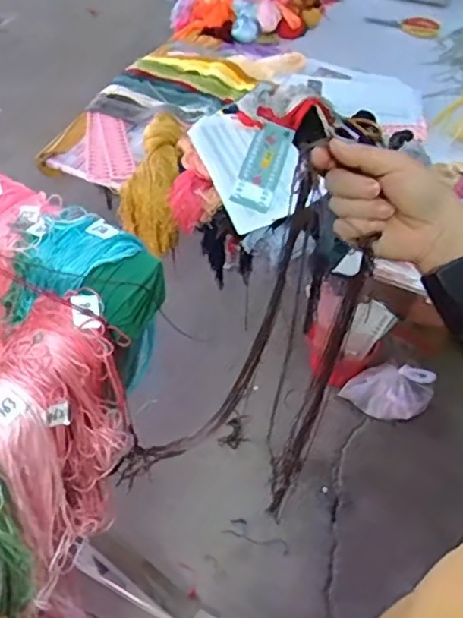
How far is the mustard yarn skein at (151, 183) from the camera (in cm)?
140.0
